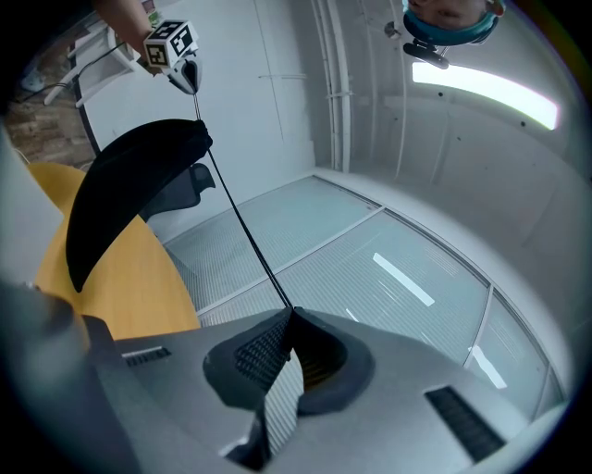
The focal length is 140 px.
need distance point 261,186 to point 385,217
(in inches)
Roughly 57.8 inches.
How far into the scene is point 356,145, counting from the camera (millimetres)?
Roughly 1856 millimetres.
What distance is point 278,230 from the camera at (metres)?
Roughly 1.127 metres.
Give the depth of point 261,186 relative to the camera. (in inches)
Roughly 68.1 inches.
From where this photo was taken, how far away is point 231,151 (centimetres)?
Roughly 134.0 centimetres.
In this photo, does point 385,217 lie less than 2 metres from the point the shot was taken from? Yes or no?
Yes.
